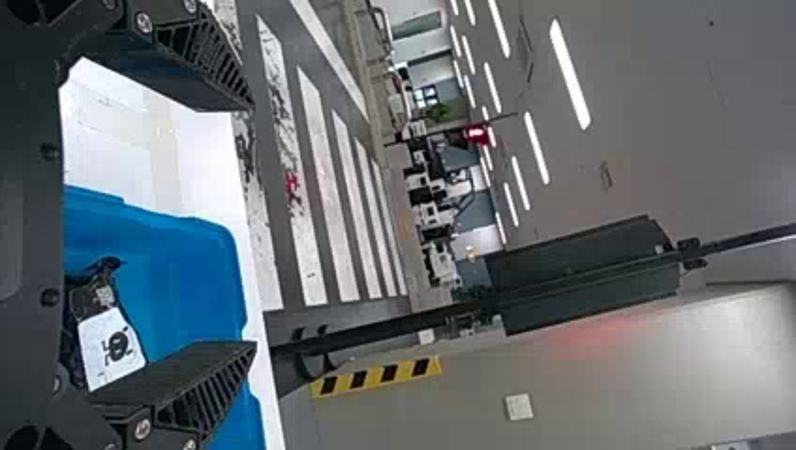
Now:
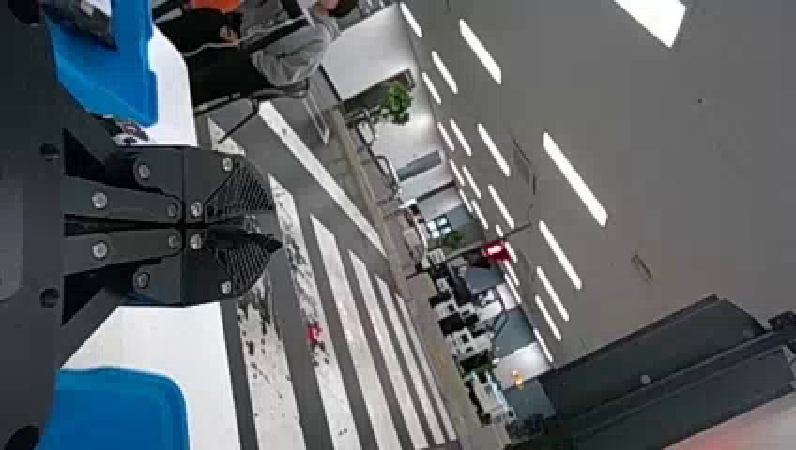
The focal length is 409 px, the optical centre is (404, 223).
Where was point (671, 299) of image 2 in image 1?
[621, 207]
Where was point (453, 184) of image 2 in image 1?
[449, 53]
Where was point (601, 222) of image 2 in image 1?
[583, 125]
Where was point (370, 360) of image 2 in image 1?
[341, 218]
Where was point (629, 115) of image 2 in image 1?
[642, 20]
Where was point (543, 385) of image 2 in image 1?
[487, 263]
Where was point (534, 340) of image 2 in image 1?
[493, 222]
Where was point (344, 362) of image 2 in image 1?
[317, 217]
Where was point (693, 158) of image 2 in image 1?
[685, 81]
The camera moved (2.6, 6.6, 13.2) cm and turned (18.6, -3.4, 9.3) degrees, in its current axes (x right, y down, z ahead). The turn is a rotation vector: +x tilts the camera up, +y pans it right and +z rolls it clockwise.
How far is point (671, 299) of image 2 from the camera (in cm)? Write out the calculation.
In image 1: (621, 207)
Lens distortion: small
Without the rotation = (621, 207) rotated by (-18.6, 3.4, -9.3) degrees = (665, 304)
Parallax in x = 665 − 671 = -6 px, too small to triangulate
Depth by eye ≈ 369.6 cm
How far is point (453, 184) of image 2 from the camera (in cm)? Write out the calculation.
In image 1: (449, 53)
Lens distortion: small
Without the rotation = (449, 53) rotated by (-18.6, 3.4, -9.3) degrees = (454, 187)
Parallax in y = 187 − 184 = 3 px, too small to triangulate
Depth by eye ≈ 760.9 cm
